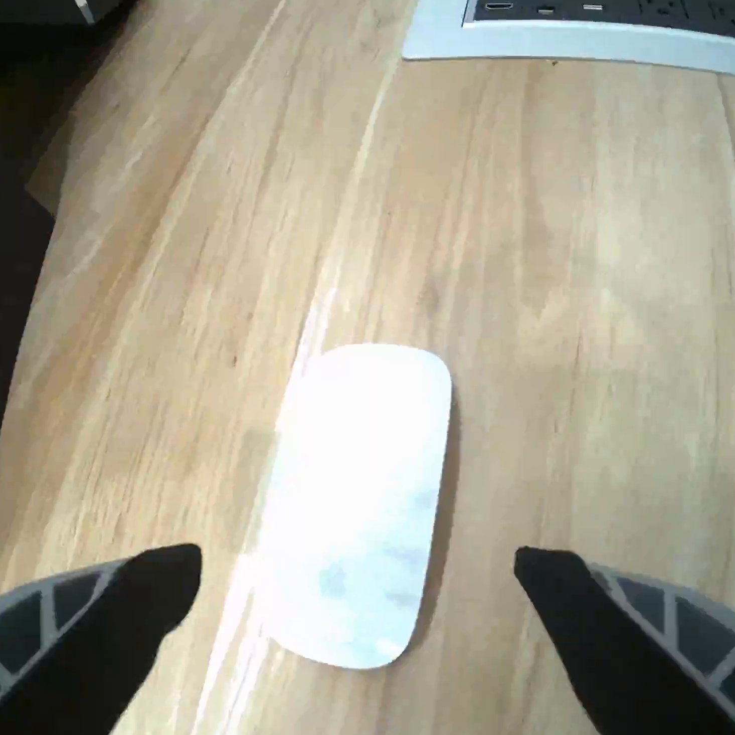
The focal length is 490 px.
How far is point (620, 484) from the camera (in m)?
0.15
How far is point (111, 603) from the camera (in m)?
0.08
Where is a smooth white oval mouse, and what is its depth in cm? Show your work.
Pixel: (345, 535)
Opposite edges: (326, 663), (376, 344)
Span in pixels = sqrt((376 - 326)^2 + (663 - 344)^2) = 323 px
True span ≈ 11.2 cm
Distance = focal length * true span / span in pixels = 490 * 11.2 / 323 = 17.0 cm
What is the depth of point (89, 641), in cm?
7.2
